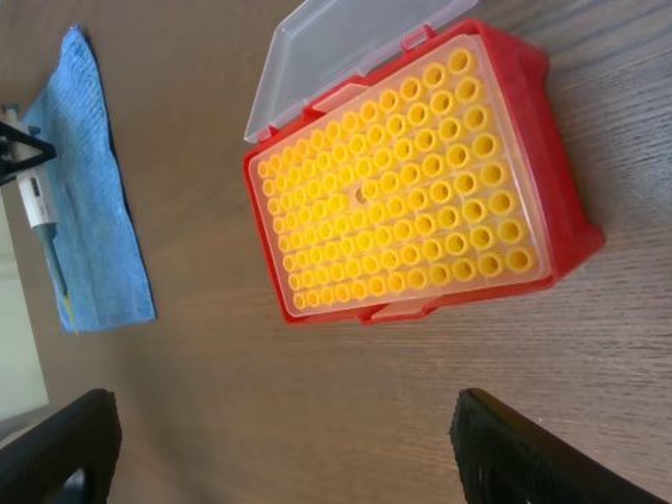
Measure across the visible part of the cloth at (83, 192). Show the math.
Real size ~ 30.6 cm
Edges: (55, 70), (115, 326)
Size in the image = sqrt((115 - 55)**2 + (326 - 70)**2) = 263 px
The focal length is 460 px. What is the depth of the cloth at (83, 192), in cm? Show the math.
Depth = focal length * real size / size in the image = 460 * 30.6 / 263 = 53.5 cm
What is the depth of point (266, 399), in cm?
34.4
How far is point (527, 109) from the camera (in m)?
0.144
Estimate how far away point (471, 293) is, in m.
0.153
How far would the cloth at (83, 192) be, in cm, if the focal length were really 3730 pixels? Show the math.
Depth = focal length * real size / size in the image = 3730 * 30.6 / 263 = 434.0 cm
